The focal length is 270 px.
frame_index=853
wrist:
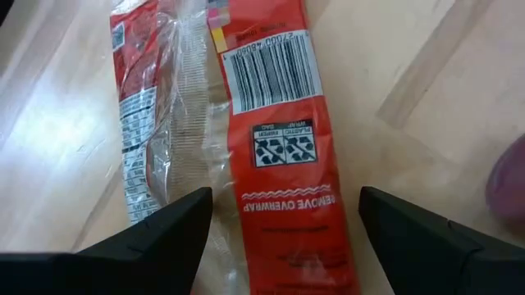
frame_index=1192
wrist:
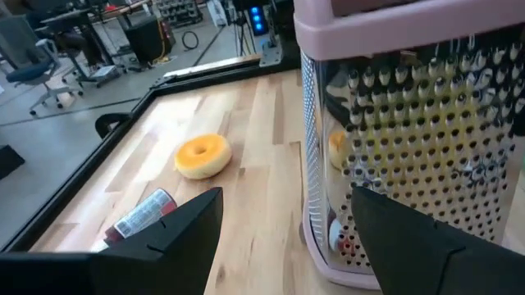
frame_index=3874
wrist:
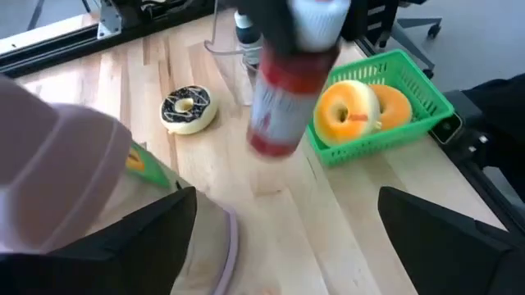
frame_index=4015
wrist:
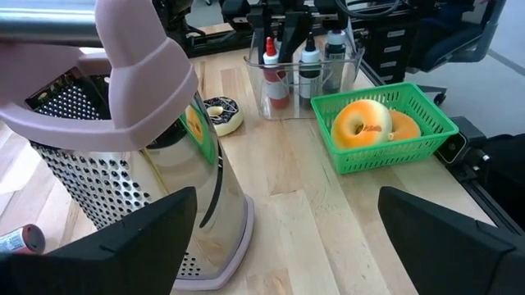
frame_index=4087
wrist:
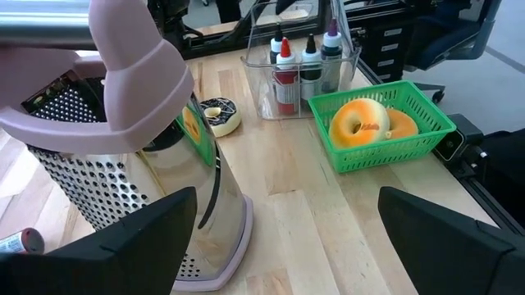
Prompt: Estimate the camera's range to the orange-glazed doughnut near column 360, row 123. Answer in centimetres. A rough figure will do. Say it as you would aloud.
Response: Thirty-five centimetres

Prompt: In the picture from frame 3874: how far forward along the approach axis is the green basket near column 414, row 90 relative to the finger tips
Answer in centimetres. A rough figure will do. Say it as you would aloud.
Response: Twenty-three centimetres

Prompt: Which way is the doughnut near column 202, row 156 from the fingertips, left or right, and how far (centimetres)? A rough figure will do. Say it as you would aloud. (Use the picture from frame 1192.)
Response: Ten centimetres to the left

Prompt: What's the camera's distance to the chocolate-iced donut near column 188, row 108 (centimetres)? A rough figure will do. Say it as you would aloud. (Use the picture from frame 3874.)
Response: Thirty-eight centimetres

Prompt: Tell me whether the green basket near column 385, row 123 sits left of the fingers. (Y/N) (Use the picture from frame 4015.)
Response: N

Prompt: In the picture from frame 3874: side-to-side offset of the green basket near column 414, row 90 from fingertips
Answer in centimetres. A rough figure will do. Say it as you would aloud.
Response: Seventeen centimetres to the right

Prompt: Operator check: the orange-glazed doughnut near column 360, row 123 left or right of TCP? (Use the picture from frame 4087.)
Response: Right

